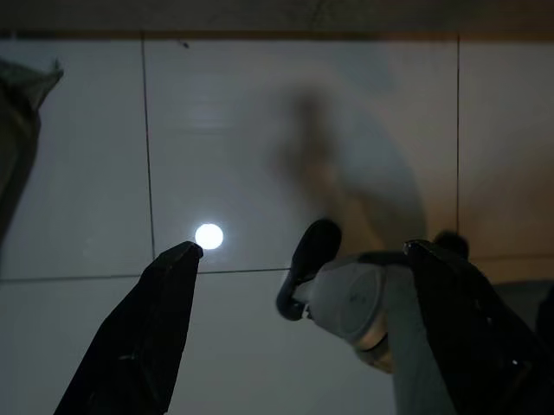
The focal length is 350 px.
> Distance from the surface at (136, 200) to the surface at (370, 291)? A rough figure will do. Tell me briefly.
I get 45 centimetres.
> Can you tell me whether the surface at (370, 291) or the surface at (289, 173) is closer to the camera? Tell me briefly.
The closer one is the surface at (370, 291).
> Check whether the distance from the camera to the surface at (119, 262) exceeds 100 centimetres. Answer yes or no.
No.
> For this image, determine the depth of the surface at (363, 127). A rough figure will do. Tell me briefly.
61 centimetres.
> What's the depth of the surface at (106, 184) in this frame? A rough figure will do. Tell me briefly.
Somewhere near 59 centimetres.
> Along the viewing direction, how far away is the surface at (441, 164)? A rough figure will do. Tell me briefly.
Estimated at 63 centimetres.
> Estimate the distance that separates the surface at (106, 184) and the surface at (119, 262). A rough figure will do. Tell me briefly.
The distance is about 13 centimetres.
